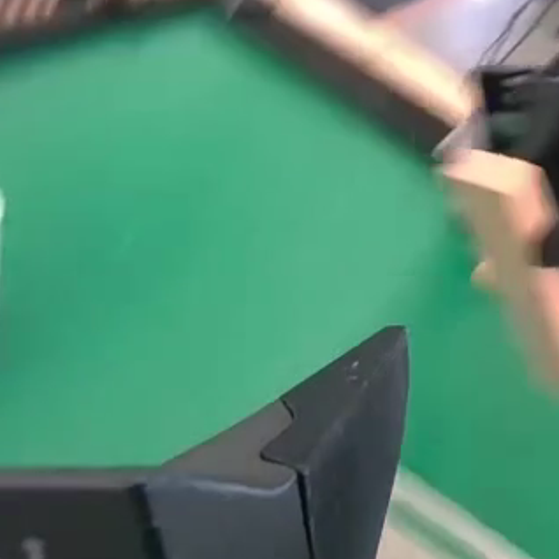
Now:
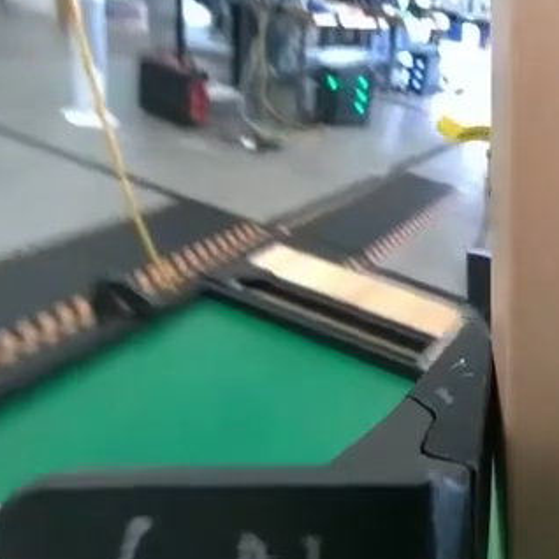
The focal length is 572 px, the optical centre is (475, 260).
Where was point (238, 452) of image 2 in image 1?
[231, 186]
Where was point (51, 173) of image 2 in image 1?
out of view
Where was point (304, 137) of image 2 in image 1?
out of view
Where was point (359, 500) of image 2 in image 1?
on the gripper
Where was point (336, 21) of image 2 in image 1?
out of view
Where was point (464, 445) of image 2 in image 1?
on the gripper
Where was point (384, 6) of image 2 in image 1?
out of view
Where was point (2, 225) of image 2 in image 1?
out of view
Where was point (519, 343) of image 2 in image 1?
moved
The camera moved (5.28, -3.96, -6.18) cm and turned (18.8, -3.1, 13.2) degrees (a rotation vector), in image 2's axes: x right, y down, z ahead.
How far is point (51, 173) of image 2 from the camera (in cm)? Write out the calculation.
Same point in image 1: out of view, so can't triangulate
Estimated depth ≈ 288.4 cm
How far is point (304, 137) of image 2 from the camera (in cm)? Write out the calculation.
Same point in image 1: out of view, so can't triangulate
Estimated depth ≈ 436.9 cm
